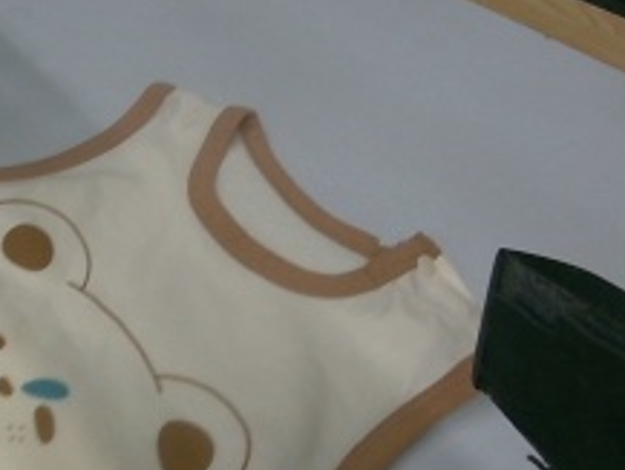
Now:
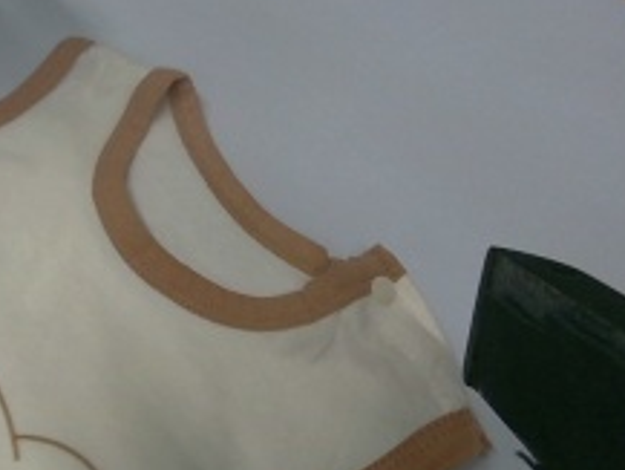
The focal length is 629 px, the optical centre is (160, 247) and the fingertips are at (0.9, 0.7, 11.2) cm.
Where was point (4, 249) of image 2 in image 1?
[124, 242]
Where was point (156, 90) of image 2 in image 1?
[230, 124]
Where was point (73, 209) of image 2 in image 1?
[175, 212]
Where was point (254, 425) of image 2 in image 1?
[339, 363]
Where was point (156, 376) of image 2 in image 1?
[259, 331]
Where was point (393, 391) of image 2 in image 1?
[441, 335]
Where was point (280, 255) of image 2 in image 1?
[342, 244]
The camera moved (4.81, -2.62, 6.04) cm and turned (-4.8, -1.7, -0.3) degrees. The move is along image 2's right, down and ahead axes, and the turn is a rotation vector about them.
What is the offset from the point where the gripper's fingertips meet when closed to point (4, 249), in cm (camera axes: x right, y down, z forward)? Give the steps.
Match in image 1: (124, 242)
Lens distortion: small
Without the rotation = (124, 242) rotated by (4.8, 1.7, 0.3) degrees = (143, 189)
Disparity in x = 143 − 4 = 139 px
Pixels from centre = 143 − 160 = -17 px
Depth = (focal length × move right − pixels from centre × move ahead) / disparity = (629 × 4.81 − (-17) × 6.04) / 139 = (3025.49 − (-102.68)) / 139 = 3128.17 / 139 = 22.5 cm
Right of the camera = (x − centre x) × depth / focal length = (4 − 160) × 22.5 / 629 = -5.6 cm
Down from the camera = (y − centre y) × depth / focal length = (249 − 247) × 22.5 / 629 = 0.1 cm
From the fingertips = (right, down, depth) − fingertips = (-5.6, 0.1, 22.5) − (0.9, 0.7, 11.2) = (-6.5, -0.6, 11.3) cm
Between the fingers? no
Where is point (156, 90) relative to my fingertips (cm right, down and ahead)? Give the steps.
Match in image 1: (230, 124)
Lens distortion: small
Without the rotation = (230, 124) rotated by (4.8, 1.7, 0.3) degrees = (251, 68)
Disparity in x = 251 − 156 = 95 px
Pixels from centre = 251 − 160 = 91 px
Depth = (focal length × move right − pixels from centre × move ahead) / disparity = (629 × 4.81 − 91 × 6.04) / 95 = (3025.49 − 549.64) / 95 = 2475.85 / 95 = 26.1 cm
Right of the camera = (x − centre x) × depth / focal length = (156 − 160) × 26.1 / 629 = -0.2 cm
Down from the camera = (y − centre y) × depth / focal length = (90 − 247) × 26.1 / 629 = -6.5 cm
From the fingertips = (right, down, depth) − fingertips = (-0.2, -6.5, 26.1) − (0.9, 0.7, 11.2) = (-1.1, -7.2, 14.9) cm
Between the fingers? no
